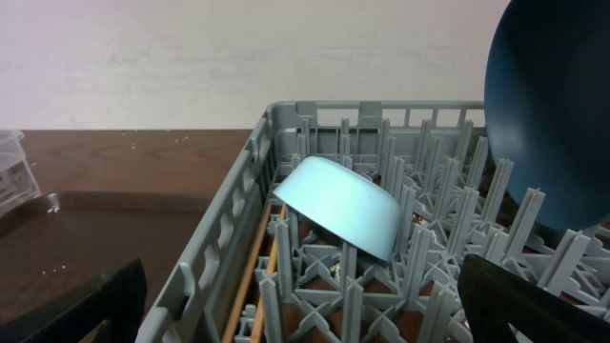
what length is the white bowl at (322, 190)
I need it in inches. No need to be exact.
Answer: 4 in
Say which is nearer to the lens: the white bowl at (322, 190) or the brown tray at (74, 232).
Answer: The white bowl
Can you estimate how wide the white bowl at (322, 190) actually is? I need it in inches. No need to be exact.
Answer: 2 in
